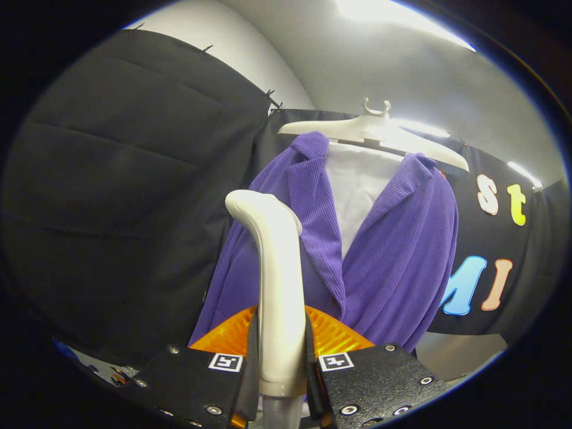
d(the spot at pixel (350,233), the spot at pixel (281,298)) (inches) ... 7
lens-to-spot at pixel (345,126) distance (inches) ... 13
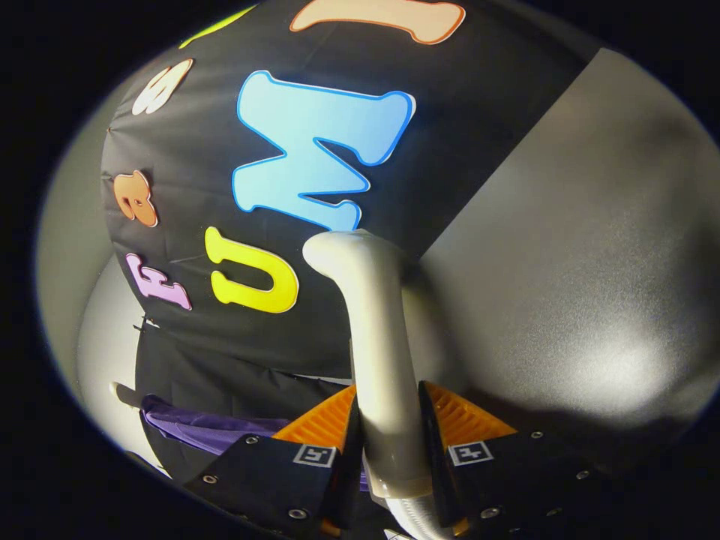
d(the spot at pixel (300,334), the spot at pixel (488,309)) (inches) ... 29
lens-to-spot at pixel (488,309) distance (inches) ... 6
